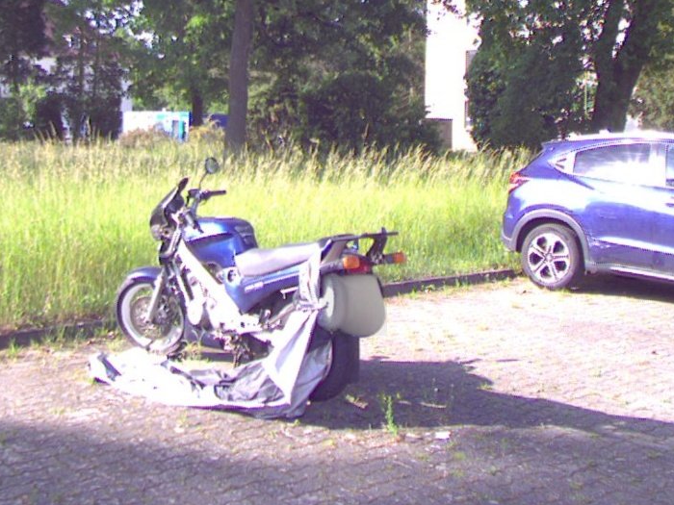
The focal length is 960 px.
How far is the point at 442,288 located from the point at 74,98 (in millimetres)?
40588

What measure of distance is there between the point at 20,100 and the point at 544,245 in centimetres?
3926

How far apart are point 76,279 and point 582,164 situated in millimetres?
5292

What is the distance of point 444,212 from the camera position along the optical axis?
36.4 feet

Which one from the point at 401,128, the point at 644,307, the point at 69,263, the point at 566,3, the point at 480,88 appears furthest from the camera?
the point at 480,88

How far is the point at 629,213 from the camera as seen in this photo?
9451mm

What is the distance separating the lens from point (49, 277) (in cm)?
730

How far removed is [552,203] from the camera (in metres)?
9.93

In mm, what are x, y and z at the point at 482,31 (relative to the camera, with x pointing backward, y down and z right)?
(-33901, -7565, 5109)

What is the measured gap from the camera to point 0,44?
48.8m

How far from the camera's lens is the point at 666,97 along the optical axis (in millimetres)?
47190

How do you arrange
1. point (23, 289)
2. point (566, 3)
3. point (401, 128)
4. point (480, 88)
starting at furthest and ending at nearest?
point (480, 88), point (401, 128), point (566, 3), point (23, 289)

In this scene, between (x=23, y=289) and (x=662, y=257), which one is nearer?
(x=23, y=289)

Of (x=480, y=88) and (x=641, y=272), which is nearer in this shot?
(x=641, y=272)

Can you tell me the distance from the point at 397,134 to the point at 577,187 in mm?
24268

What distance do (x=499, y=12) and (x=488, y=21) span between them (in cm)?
205

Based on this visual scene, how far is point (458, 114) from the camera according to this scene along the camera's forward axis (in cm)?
6888

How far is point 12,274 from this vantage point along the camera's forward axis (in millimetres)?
6911

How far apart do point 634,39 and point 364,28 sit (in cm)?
865

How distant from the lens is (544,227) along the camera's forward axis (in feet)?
33.2

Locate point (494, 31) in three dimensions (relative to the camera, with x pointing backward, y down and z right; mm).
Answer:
(-35078, -7818, 5704)

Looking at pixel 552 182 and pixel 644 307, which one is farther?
pixel 552 182

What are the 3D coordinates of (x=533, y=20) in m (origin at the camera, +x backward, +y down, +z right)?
(-30.75, -7.16, 6.26)
